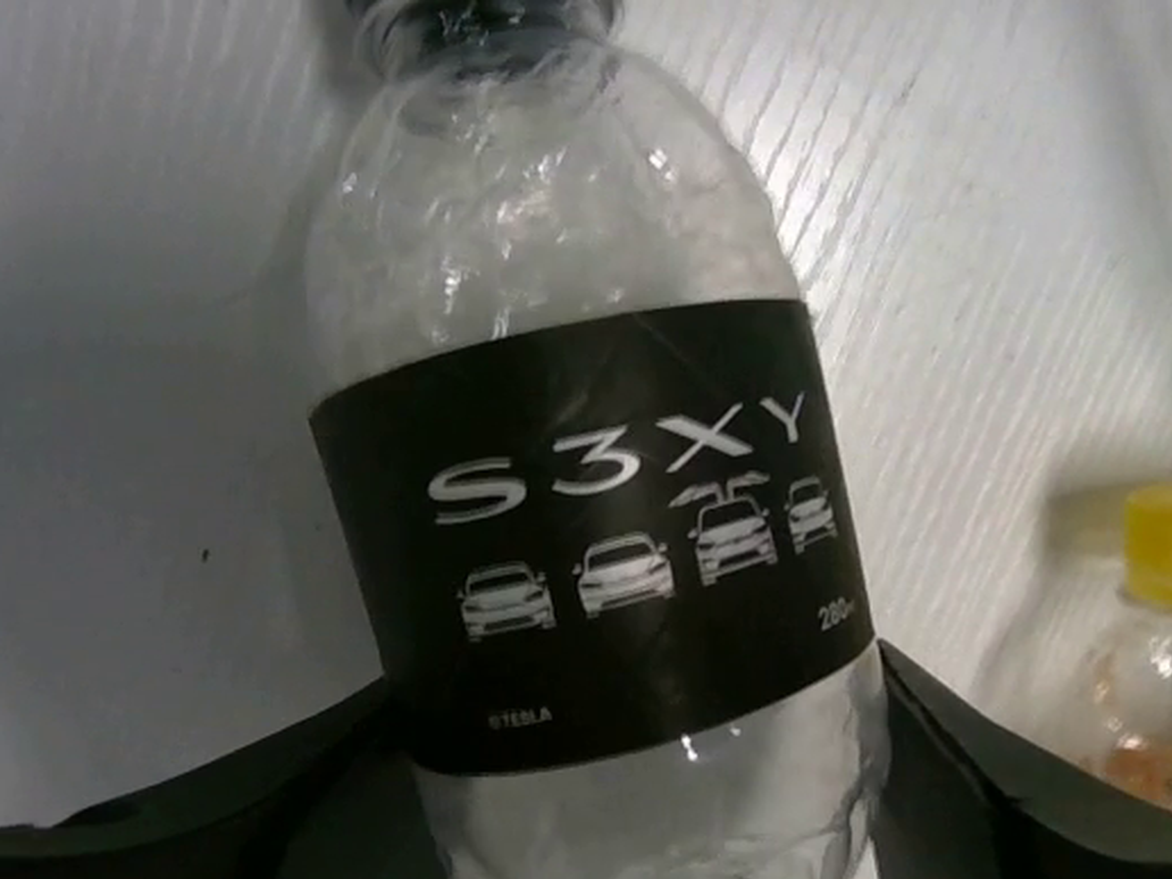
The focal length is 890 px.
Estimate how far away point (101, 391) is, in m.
0.124
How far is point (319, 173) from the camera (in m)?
0.123
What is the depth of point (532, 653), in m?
0.094
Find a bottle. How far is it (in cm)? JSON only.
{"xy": [573, 421], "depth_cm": 9.1}
